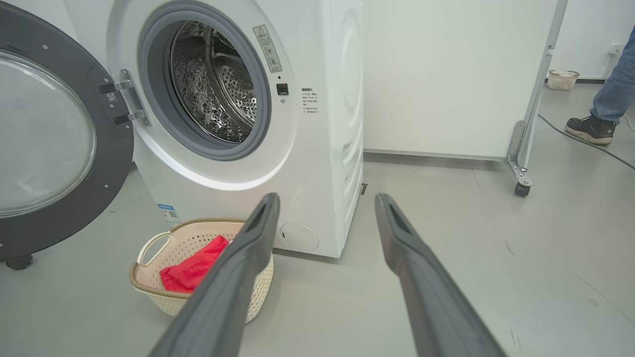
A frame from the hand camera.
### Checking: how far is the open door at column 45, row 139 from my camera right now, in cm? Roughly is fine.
Around 46 cm

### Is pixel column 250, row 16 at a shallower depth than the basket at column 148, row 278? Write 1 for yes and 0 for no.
1

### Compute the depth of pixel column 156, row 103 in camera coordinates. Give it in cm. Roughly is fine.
Around 59 cm

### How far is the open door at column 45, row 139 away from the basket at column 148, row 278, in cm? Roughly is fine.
Around 36 cm

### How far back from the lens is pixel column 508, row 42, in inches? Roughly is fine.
Around 31 in

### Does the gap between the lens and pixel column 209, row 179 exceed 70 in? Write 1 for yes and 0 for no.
0

